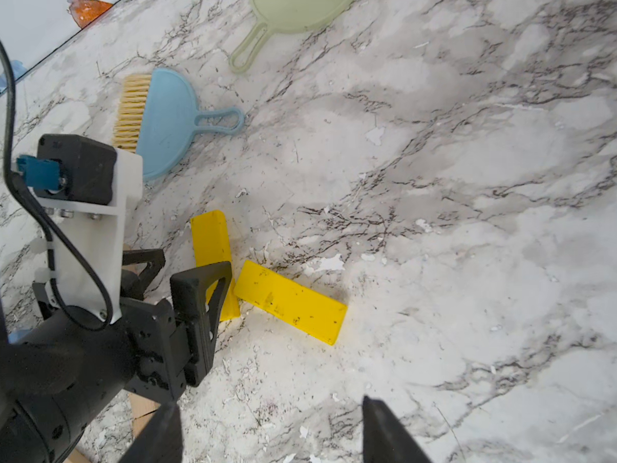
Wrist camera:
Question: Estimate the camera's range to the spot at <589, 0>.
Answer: 11.2 in

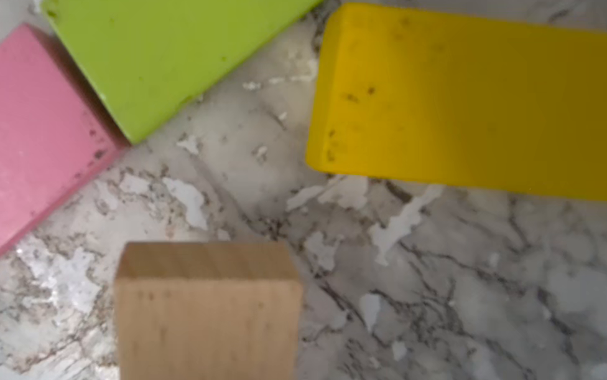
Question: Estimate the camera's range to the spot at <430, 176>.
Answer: 3.7 in

